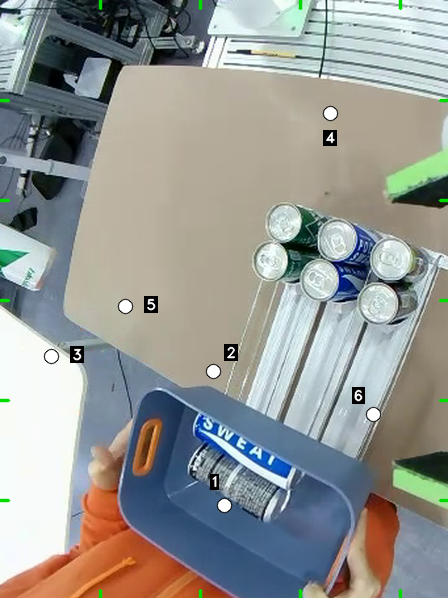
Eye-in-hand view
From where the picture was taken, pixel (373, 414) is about 0.662 m away.
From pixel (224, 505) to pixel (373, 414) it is 0.257 m.
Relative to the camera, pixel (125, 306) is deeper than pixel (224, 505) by 0.373 m.
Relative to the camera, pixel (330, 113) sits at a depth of 0.704 m.
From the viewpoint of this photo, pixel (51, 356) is 1.137 m away.
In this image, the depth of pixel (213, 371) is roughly 0.838 m.
